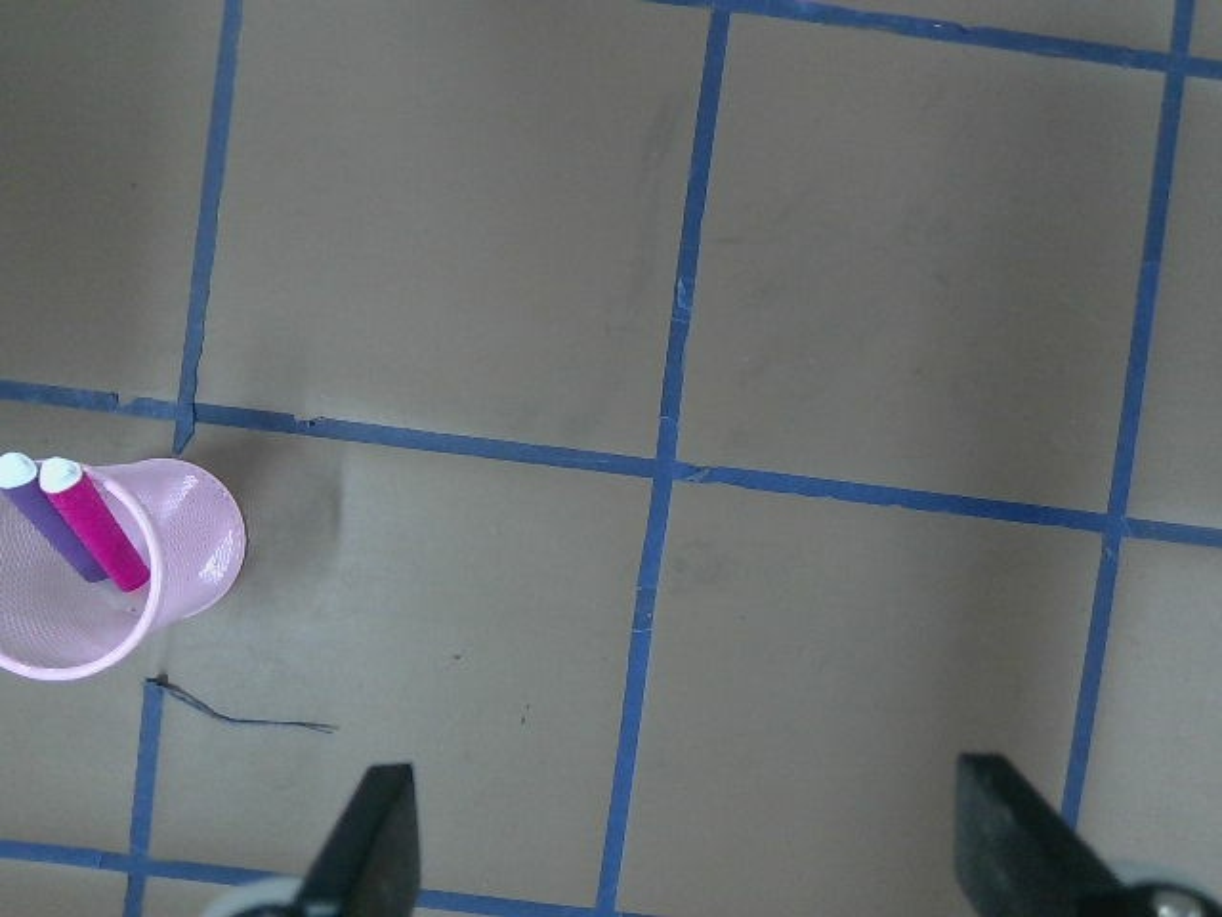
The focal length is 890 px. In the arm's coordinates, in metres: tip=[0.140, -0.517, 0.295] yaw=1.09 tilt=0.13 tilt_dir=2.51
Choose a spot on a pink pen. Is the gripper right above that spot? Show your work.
Pink pen: at (65, 482)
Where the gripper would land: (629, 580)
Offset right in the picture ≈ -0.218 m
Offset up in the picture ≈ 0.057 m
Picture right, in the arm's axes = (cos(yaw), sin(yaw)) = (cos(1.09), sin(1.09)) = (0.462, 0.887)
Picture up, in the arm's axes = (-sin(yaw), cos(yaw)) = (-0.887, 0.462)
Move = offset right × picture right + offset up × picture up = -0.218 × (0.462, 0.887) + 0.057 × (-0.887, 0.462) = (-0.151, -0.167) m
New position = tip + move = (0.140, -0.517) + (-0.151, -0.167) = (-0.011, -0.684) m
Length of the move = √((-0.151)² + (-0.167)²) = 0.225 m
Lined up (within 0.02 m)? 0.225 ≥ 0.02, so no
